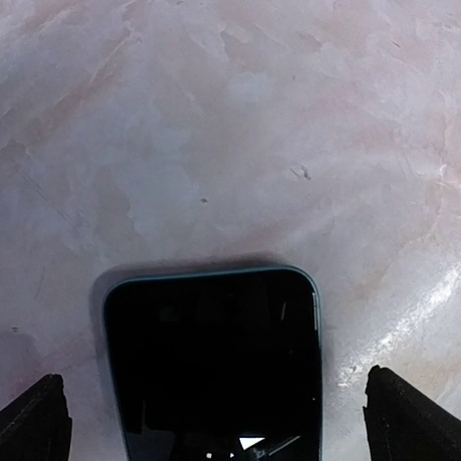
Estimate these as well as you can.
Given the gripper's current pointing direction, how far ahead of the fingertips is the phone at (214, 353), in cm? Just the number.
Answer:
2.3
